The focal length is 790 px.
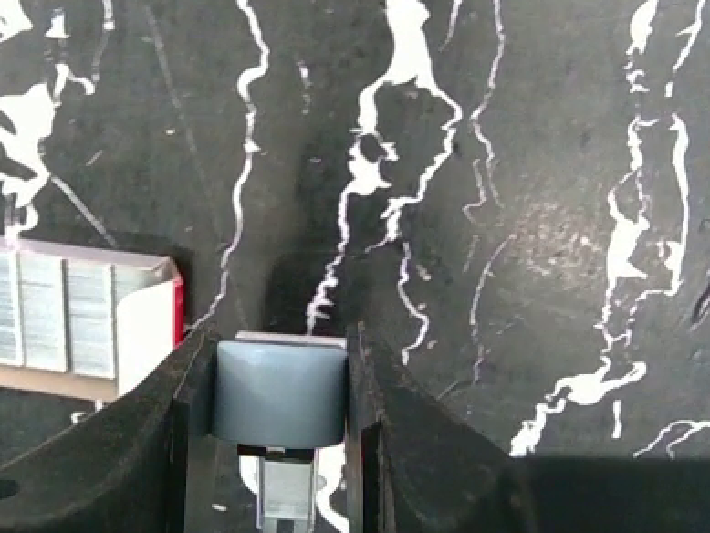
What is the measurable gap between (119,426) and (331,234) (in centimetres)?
11.2

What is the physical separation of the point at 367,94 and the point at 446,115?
19 millimetres

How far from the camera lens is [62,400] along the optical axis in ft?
0.745

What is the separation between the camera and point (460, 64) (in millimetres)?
183

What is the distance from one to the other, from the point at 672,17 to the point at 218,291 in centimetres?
12.7

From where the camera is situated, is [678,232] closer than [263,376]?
No

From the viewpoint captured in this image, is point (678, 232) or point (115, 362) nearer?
point (678, 232)

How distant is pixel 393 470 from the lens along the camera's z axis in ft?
0.263

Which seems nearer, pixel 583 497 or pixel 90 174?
pixel 583 497

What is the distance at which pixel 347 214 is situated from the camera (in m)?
0.199

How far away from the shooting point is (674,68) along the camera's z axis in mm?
179

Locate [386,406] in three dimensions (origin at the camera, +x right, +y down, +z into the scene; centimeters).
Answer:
(0.4, 1.8, 10.1)

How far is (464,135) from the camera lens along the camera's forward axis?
0.618ft

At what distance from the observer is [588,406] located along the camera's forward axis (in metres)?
0.212

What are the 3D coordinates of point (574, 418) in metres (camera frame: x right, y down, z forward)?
(0.058, 0.041, 0.214)

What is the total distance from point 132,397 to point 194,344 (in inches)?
1.04

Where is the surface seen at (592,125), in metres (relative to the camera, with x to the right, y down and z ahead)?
(0.055, -0.033, 0.185)

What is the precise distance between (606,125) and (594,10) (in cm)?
2.6

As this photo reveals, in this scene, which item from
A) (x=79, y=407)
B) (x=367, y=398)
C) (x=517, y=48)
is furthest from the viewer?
(x=79, y=407)

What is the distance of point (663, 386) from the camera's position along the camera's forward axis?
0.682ft

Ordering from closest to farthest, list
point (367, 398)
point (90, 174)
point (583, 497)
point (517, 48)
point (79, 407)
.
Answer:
point (583, 497)
point (367, 398)
point (517, 48)
point (90, 174)
point (79, 407)

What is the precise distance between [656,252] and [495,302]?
40 mm

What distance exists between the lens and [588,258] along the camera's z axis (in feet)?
0.646
